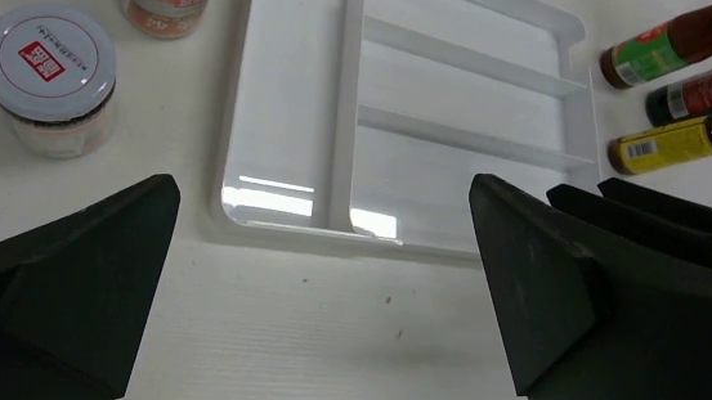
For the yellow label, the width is 3.7 centimetres.
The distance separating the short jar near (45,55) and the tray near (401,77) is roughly 28.7 centimetres.
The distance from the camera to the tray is 45.2 centimetres.
